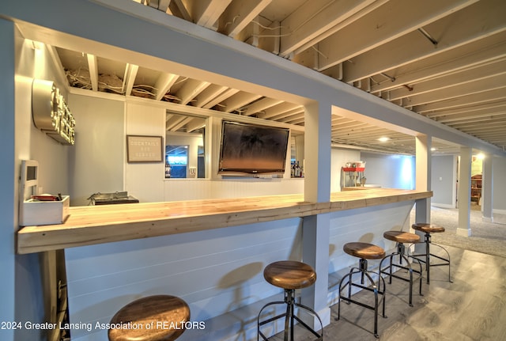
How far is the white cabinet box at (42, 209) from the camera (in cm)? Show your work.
Opposite edges: (21, 212), (69, 209)
Real size ≈ 22.1 cm
Size in the image = √((69 − 21)² + (212 − 209)²) = 48 px
Focal length ≈ 230 px
Depth = focal length × real size ÷ size in the image = 230 × 22.1 ÷ 48 = 105.9 cm
